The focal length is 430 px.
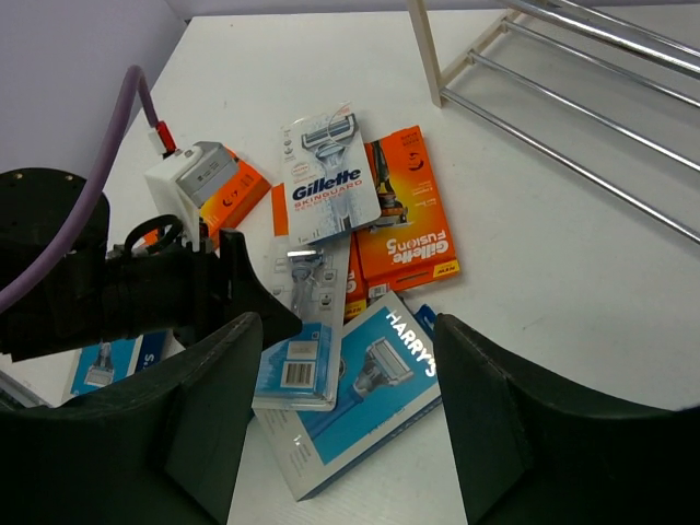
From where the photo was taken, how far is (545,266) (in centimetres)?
42.4

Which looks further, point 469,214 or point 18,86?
point 18,86

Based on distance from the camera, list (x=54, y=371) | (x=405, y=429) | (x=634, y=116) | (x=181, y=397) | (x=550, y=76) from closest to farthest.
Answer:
(x=181, y=397) → (x=405, y=429) → (x=634, y=116) → (x=550, y=76) → (x=54, y=371)

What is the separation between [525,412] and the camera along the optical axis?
69mm

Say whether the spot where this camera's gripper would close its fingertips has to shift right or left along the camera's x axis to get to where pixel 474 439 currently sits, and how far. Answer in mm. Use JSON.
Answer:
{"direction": "right", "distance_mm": 32}

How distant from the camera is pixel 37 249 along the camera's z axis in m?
0.208

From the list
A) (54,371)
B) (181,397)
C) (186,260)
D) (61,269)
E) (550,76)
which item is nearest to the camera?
(181,397)

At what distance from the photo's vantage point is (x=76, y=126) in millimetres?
721

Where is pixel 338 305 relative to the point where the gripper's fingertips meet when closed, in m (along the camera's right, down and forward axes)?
(-0.007, 0.028, 0.301)

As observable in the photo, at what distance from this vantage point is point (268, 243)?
55.7 cm

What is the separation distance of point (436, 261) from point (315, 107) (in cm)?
31.3

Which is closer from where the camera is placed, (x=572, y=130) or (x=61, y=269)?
(x=61, y=269)

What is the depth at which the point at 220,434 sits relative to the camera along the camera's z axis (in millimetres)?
105

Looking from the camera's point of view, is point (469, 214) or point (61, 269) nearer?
point (61, 269)

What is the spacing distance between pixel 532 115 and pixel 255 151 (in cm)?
37.2

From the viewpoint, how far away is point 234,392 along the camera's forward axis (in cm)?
11.6

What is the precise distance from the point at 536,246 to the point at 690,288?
0.431 feet

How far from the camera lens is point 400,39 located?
0.607 metres

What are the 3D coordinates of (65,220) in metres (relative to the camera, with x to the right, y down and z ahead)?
(-0.145, -0.021, 0.219)

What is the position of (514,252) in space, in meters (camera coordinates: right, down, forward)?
(0.171, -0.009, 0.440)

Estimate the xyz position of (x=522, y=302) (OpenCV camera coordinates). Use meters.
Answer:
(0.171, 0.041, 0.420)

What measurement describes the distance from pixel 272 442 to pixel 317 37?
0.586 m

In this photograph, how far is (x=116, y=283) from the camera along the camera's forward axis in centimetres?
27.9

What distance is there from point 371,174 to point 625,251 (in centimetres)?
26.2

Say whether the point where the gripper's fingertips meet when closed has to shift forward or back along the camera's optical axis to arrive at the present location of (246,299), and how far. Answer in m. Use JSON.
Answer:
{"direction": "forward", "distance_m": 0.180}

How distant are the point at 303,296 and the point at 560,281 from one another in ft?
0.850

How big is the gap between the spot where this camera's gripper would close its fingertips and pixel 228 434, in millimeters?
54
